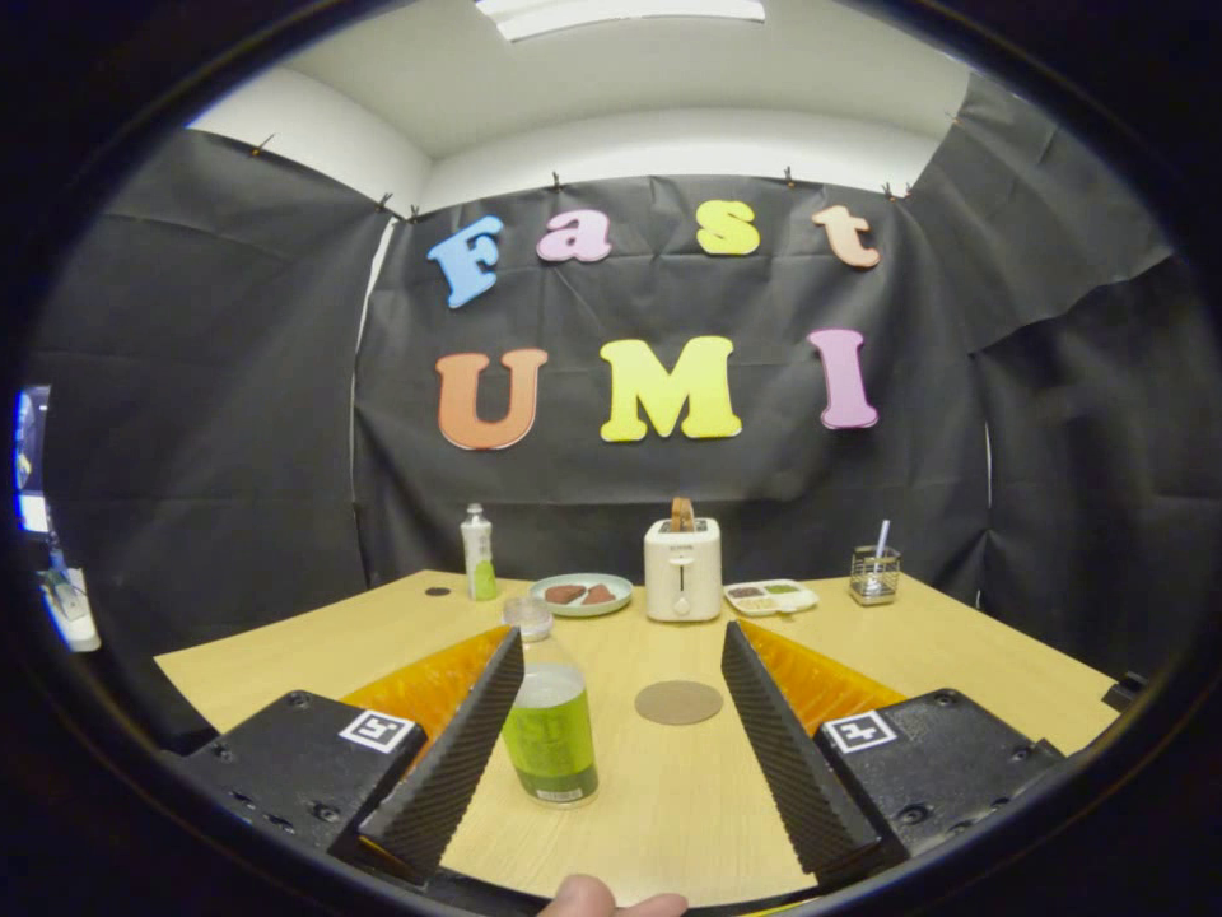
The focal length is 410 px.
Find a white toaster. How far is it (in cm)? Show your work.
Position in the image: (682, 569)
Opposite edges: (644, 569), (721, 569)
Size in pixels = 721 - 644 = 77 px
Actual size ~ 12.0 cm
Distance from the camera = focal length * actual size / size in pixels = 410 * 12.0 / 77 = 63.9 cm
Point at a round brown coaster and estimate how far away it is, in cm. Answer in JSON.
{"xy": [679, 702], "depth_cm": 36.0}
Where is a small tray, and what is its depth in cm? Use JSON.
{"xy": [772, 596], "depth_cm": 65.8}
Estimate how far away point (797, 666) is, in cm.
10.3
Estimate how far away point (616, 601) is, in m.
0.68
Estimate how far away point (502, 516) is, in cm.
96.7
